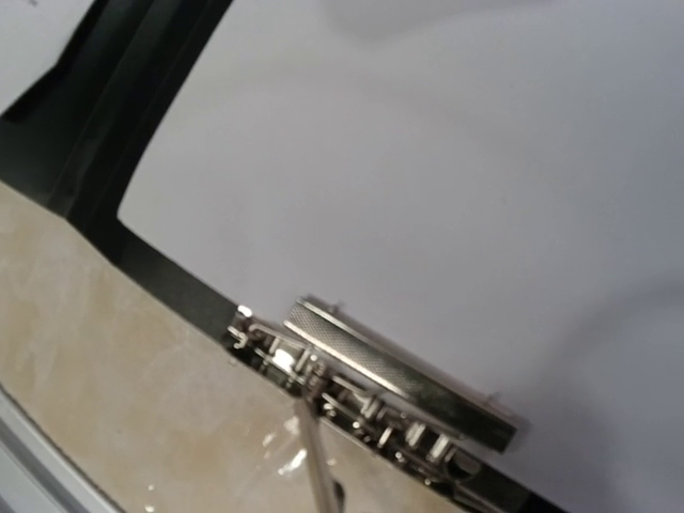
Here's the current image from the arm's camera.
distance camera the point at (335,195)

0.159 m

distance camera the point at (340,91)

0.160 m

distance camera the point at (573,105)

0.142 m

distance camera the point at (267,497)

0.162 m

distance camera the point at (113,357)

0.181 m

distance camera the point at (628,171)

0.137 m

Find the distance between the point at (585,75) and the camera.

0.141 m

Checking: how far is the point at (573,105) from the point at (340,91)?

0.068 m

